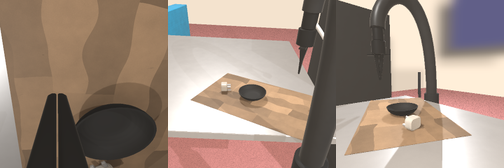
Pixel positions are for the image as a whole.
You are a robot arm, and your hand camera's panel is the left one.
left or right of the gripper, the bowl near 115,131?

Right

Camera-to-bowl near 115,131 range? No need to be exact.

About 30cm

